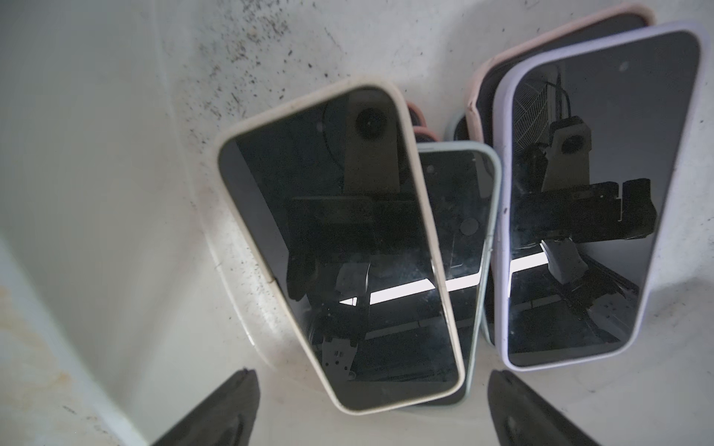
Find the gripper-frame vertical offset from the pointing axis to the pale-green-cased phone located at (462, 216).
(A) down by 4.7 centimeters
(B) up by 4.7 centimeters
B
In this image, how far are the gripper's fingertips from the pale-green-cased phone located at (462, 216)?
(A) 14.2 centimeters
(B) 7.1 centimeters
B
